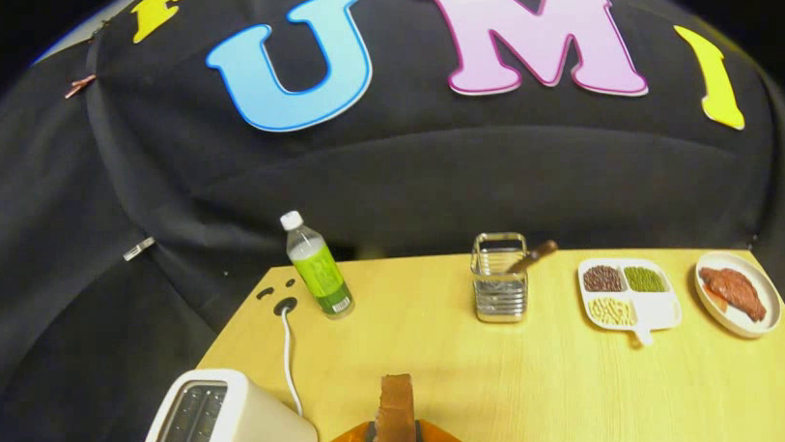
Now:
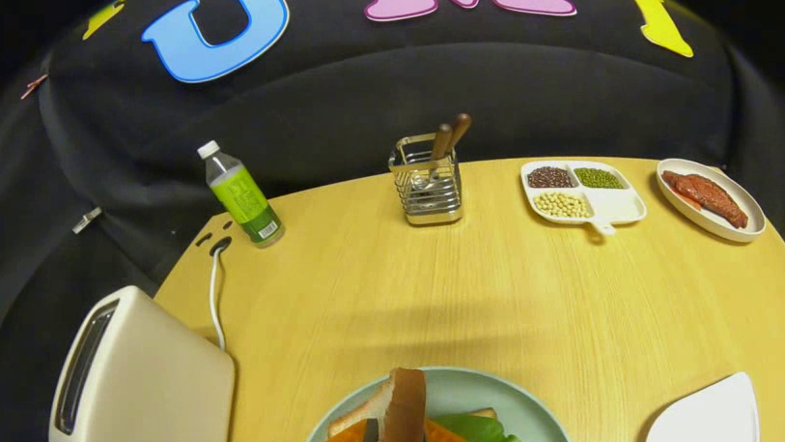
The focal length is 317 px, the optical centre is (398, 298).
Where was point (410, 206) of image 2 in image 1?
[483, 306]
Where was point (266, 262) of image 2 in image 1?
[338, 336]
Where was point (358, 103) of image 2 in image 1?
[433, 181]
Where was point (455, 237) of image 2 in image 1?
[518, 336]
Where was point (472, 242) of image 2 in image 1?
[533, 342]
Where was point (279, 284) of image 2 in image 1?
[355, 361]
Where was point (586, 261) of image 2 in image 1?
[625, 365]
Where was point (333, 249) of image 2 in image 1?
[407, 331]
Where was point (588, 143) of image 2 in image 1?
[635, 228]
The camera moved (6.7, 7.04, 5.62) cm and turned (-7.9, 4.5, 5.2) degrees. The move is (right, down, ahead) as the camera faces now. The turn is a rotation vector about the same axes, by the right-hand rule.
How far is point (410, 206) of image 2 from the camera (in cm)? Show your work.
Same point in image 1: (483, 306)
Lens distortion: too large to triangulate
Estimated depth ~ 39.3 cm
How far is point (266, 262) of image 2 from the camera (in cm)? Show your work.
Same point in image 1: (338, 336)
Lens distortion: too large to triangulate
Estimated depth ~ 45.5 cm
